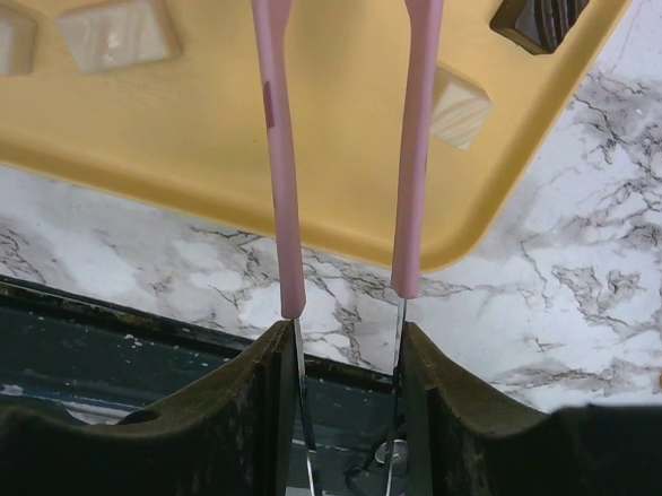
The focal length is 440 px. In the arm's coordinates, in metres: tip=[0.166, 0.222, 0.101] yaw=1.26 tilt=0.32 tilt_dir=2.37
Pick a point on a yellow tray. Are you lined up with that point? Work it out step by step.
Yellow tray: at (166, 135)
Where the gripper would land: (327, 218)
Error right in the image ≈ -0.065 m
Error up in the image ≈ 0.046 m
Image right, in the arm's axes = (cos(yaw), sin(yaw)) = (cos(1.26), sin(1.26)) = (0.306, 0.952)
Image up, in the arm's axes = (-sin(yaw), cos(yaw)) = (-0.952, 0.306)
Move = error right × image right + error up × image up = -0.065 × (0.306, 0.952) + 0.046 × (-0.952, 0.306) = (-0.064, -0.048) m
Goal = tip + move = (0.166, 0.222) + (-0.064, -0.048) = (0.102, 0.174) m
Distance to move = √((-0.064)² + (-0.048)²) = 0.080 m
Lined up (within 0.02 m)? 0.080 ≥ 0.02, so no
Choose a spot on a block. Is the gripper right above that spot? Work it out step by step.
Block: at (116, 34)
Where the gripper would land: (327, 218)
Error right in the image ≈ -0.069 m
Error up in the image ≈ 0.086 m
Image right, in the arm's axes = (cos(yaw), sin(yaw)) = (cos(1.26), sin(1.26)) = (0.306, 0.952)
Image up, in the arm's axes = (-sin(yaw), cos(yaw)) = (-0.952, 0.306)
Move = error right × image right + error up × image up = -0.069 × (0.306, 0.952) + 0.086 × (-0.952, 0.306) = (-0.103, -0.039) m
Goal = tip + move = (0.166, 0.222) + (-0.103, -0.039) = (0.063, 0.183) m
Distance to move = √((-0.103)² + (-0.039)²) = 0.110 m
Lined up (within 0.02 m)? 0.110 ≥ 0.02, so no
